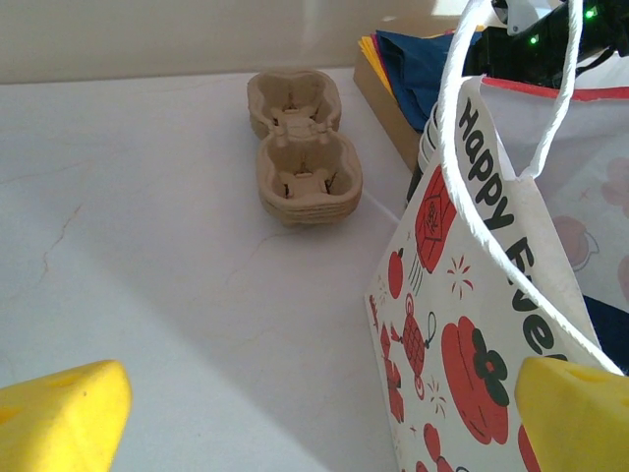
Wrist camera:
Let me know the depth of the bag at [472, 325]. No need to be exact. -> approximately 17 centimeters
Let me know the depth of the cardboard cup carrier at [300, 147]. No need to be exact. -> approximately 42 centimeters
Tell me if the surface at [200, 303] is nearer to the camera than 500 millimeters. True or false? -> true
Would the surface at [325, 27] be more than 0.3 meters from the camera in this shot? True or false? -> true
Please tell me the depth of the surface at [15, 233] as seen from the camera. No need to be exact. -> approximately 40 centimeters
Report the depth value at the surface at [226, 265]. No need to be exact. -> approximately 40 centimeters
